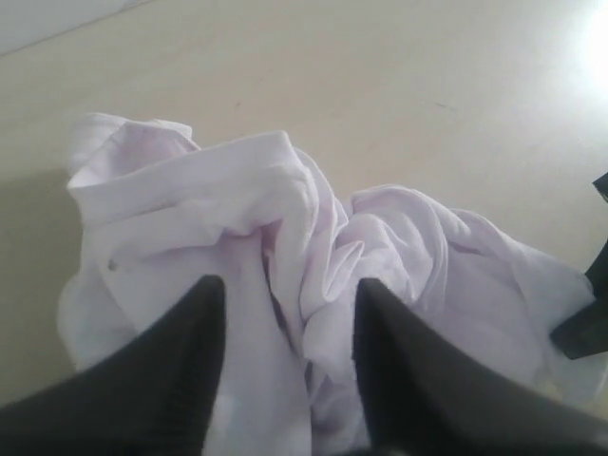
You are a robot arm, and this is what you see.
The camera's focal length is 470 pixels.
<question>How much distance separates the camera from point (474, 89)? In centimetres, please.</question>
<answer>45.5 cm</answer>
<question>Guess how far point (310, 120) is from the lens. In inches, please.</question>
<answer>15.5 in</answer>
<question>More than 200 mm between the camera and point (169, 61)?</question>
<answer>yes</answer>
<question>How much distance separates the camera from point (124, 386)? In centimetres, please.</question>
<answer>6.5 cm</answer>
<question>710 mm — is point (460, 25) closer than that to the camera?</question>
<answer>yes</answer>
